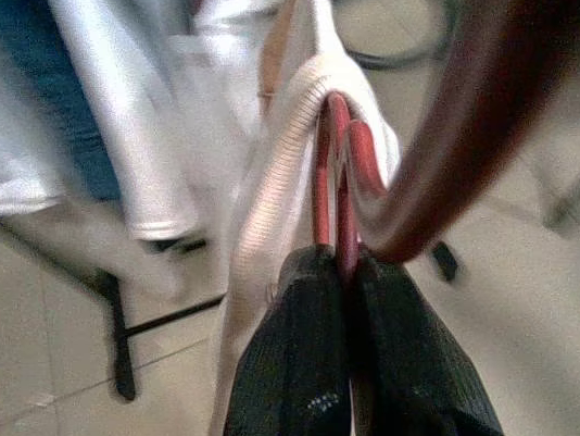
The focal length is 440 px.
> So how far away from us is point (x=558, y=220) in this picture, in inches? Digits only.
33.5
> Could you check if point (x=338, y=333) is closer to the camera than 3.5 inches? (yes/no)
Yes.
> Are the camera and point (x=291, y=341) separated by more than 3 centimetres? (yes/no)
Yes.
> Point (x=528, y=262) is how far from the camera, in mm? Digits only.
814
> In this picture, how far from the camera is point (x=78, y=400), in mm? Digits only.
809
